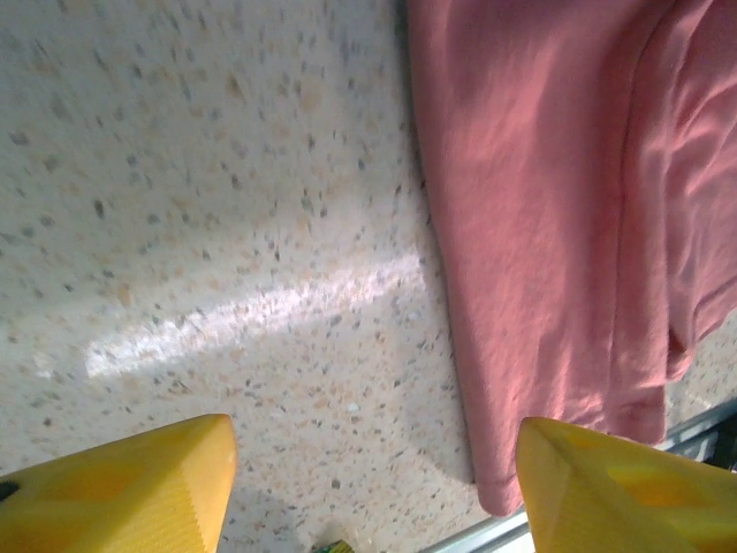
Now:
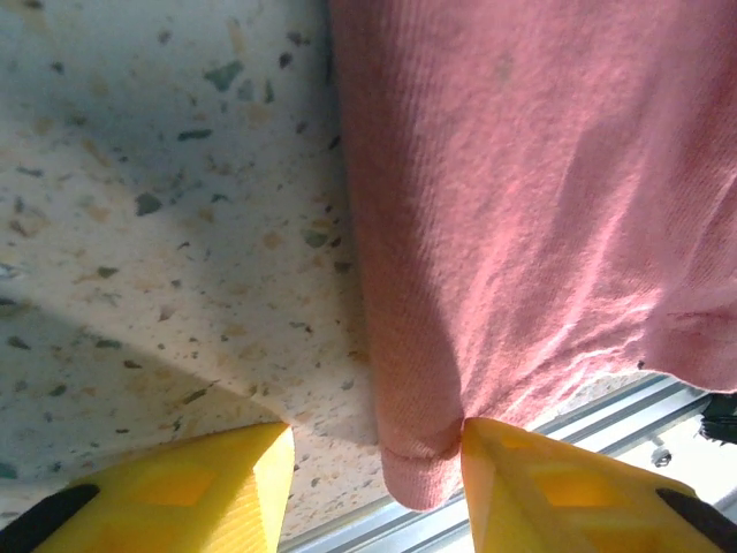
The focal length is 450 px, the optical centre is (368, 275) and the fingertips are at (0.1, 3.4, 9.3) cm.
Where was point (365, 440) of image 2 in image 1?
[466, 482]
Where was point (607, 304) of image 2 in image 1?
[576, 403]
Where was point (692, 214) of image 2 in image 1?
[604, 360]
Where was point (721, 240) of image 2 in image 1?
[618, 368]
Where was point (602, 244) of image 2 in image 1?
[563, 376]
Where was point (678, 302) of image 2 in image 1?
[614, 399]
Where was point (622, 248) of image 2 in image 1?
[574, 376]
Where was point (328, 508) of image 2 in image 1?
[448, 526]
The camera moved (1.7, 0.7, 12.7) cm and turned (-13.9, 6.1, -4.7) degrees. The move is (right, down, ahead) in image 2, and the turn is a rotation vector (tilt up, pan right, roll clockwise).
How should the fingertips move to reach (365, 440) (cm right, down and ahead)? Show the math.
Match in image 1: (466, 482)
Lens distortion: small
Corrected for the turn = (466, 482) rotated by (13.9, -6.1, 4.7) degrees = (400, 364)
Parallax in y = 364 - 440 = -76 px
Pixels from centre = 364 - 275 = 89 px
Depth = (focal length * move down - pixels from centre * move ahead) / parallax = (450 * 0.7 - 89 * 12.7) / (-76) = (315 - 1130.3) / (-76) = -815.3 / (-76) = 10.7 cm
Right of the camera = (x - centre x) * depth / focal length = (365 - 368) * 10.7 / 450 = -0.1 cm
Down from the camera = (y - centre y) * depth / focal length = (440 - 275) * 10.7 / 450 = 3.9 cm
From the fingertips = (right, down, depth) - fingertips = (-0.1, 3.9, 10.7) - (0.1, 3.4, 9.3) = (-0.2, 0.5, 1.4) cm
Would closing now pinch that exact spot? maybe
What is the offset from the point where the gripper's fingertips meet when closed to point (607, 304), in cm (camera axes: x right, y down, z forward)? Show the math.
Match in image 1: (576, 403)
Lens distortion: small
Corrected for the turn = (576, 403) rotated by (13.9, -6.1, 4.7) degrees = (507, 301)
Parallax in x = 507 - 607 = -100 px
Pixels from centre = 507 - 368 = 139 px
Depth = (focal length * move right - pixels from centre * move ahead) / parallax = (450 * 1.7 - 139 * 12.7) / (-100) = (765 - 1765.3) / (-100) = -1000.3 / (-100) = 10.0 cm
Right of the camera = (x - centre x) * depth / focal length = (607 - 368) * 10.0 / 450 = 5.3 cm
Down from the camera = (y - centre y) * depth / focal length = (304 - 275) * 10.0 / 450 = 0.6 cm
From the fingertips = (right, down, depth) - fingertips = (5.3, 0.6, 10.0) - (0.1, 3.4, 9.3) = (5.2, -2.8, 0.7) cm
Would closing now pinch that exact spot? no
